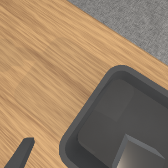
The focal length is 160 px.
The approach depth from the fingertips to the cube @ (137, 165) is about 1 centimeter.
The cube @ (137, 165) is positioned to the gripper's right.
